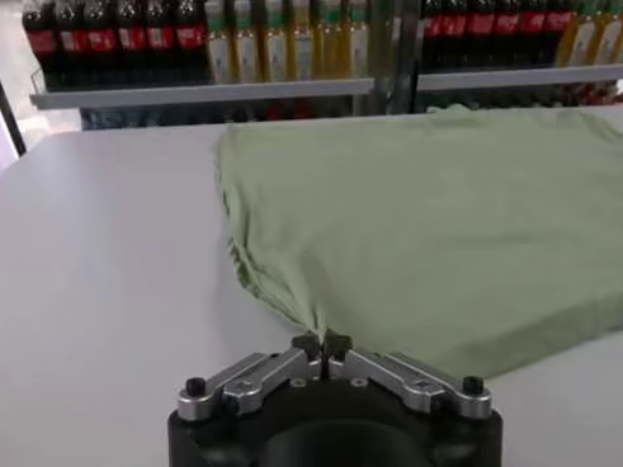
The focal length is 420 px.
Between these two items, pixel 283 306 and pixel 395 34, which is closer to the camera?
pixel 283 306

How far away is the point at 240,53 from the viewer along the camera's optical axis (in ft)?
3.444

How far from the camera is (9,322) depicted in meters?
0.271

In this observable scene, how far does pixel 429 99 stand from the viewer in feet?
4.484

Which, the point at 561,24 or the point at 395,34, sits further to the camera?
the point at 561,24

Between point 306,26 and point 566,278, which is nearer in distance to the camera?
point 566,278

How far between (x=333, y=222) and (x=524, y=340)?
17.1cm

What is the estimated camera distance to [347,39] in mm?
1077

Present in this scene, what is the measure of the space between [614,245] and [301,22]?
0.930m

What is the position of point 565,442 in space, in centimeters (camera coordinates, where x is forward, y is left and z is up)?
(20.7, -12.4, -10.2)

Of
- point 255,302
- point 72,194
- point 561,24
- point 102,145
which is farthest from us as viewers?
point 561,24

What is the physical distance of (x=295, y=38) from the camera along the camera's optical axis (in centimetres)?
105.3

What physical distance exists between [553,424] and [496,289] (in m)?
0.095

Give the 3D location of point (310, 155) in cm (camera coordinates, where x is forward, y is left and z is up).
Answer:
(48.5, 0.2, 9.0)

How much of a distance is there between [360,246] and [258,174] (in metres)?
0.160

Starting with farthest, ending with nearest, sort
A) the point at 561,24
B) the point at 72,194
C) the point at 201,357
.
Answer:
1. the point at 561,24
2. the point at 72,194
3. the point at 201,357

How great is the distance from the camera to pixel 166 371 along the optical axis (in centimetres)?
24.2

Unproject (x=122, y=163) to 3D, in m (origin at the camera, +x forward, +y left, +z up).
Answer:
(0.492, 0.227, 0.084)

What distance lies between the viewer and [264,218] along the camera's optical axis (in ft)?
1.198

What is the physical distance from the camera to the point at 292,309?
26.9 centimetres

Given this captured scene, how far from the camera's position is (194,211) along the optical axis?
396 mm

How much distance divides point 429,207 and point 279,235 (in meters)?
0.143

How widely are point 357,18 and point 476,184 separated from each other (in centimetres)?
80.8
